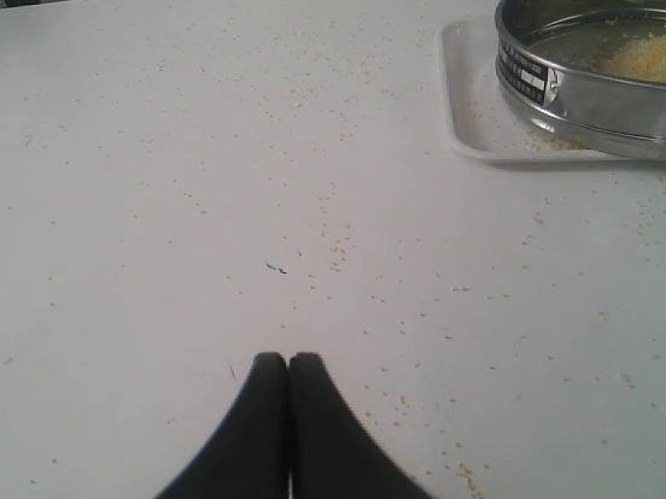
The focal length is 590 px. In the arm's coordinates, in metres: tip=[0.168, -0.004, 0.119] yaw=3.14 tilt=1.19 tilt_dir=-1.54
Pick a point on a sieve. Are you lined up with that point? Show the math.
Sieve: pixel (582, 97)
Where the gripper would land if it went straight down: below the picture
Offset right in the picture ≈ 0.166 m
Offset up in the picture ≈ 0.241 m
Picture right, in the arm's axes = (cos(yaw), sin(yaw)) = (cos(3.14), sin(3.14)) = (-1.000, 0.002)
Picture up, in the arm's axes = (-sin(yaw), cos(yaw)) = (-0.002, -1.000)
Move = offset right × picture right + offset up × picture up = 0.166 × (-1.000, 0.002) + 0.241 × (-0.002, -1.000) = (-0.166, -0.241) m
Goal = tip + move = (0.168, -0.004) + (-0.166, -0.241) = (0.002, -0.245) m
Length of the move = √((-0.166)² + (-0.241)²) = 0.293 m
Lined up (within 0.02 m)? 0.293 ≥ 0.02, so no
